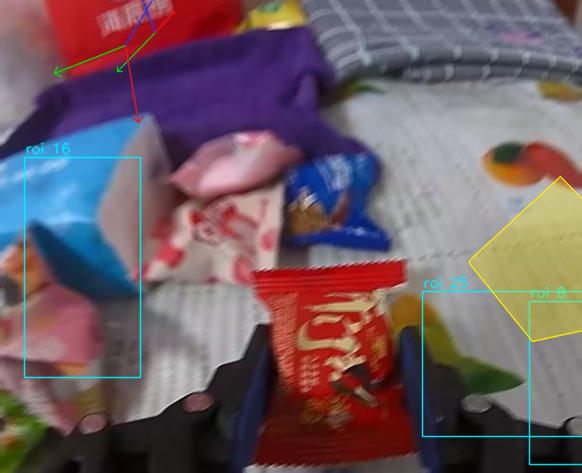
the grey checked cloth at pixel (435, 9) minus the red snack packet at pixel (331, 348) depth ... 22.0 cm.
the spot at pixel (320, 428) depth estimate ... 8.8 cm.
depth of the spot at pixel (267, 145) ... 17.6 cm.
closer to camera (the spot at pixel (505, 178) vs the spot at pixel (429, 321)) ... The spot at pixel (429, 321).
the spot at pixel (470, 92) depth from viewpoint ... 27.0 cm.
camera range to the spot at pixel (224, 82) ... 32.3 cm.
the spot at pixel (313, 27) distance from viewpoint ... 30.5 cm.
